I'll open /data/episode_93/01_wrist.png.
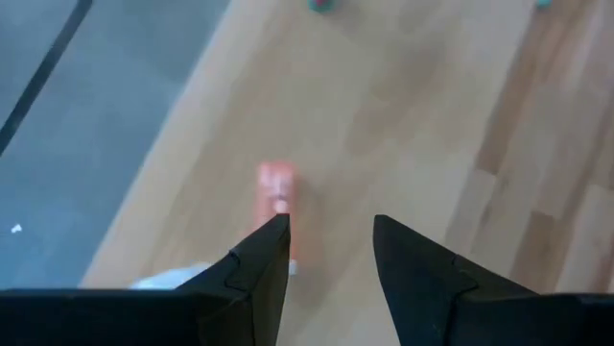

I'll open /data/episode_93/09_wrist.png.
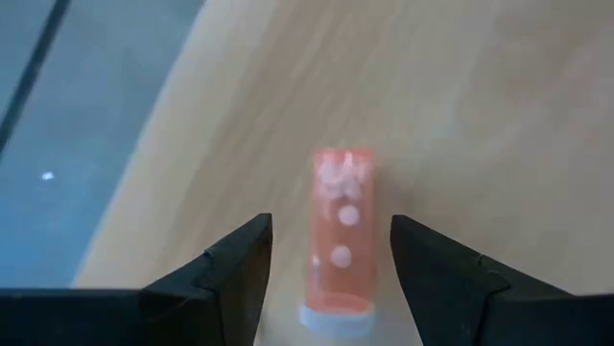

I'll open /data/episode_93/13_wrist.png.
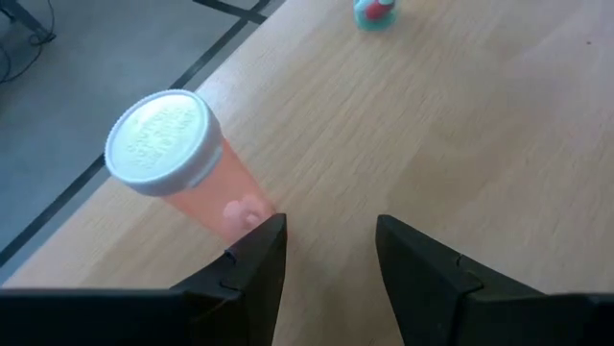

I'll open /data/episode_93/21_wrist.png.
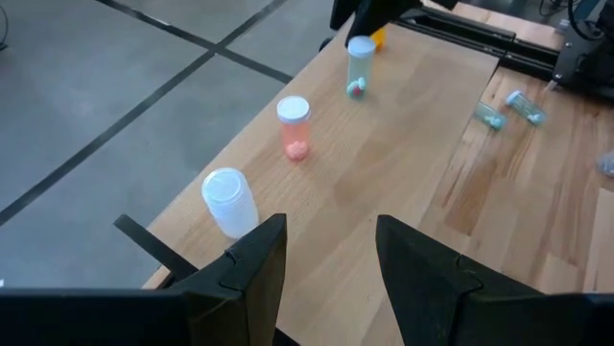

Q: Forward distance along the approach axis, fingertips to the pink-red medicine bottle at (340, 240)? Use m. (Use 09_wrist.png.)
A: 0.005 m
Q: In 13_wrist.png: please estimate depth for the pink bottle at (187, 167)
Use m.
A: 0.066 m
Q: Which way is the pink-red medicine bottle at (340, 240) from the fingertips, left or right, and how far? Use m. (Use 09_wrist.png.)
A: Right by 0.002 m
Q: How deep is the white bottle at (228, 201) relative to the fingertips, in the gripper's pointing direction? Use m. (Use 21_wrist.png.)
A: 0.101 m
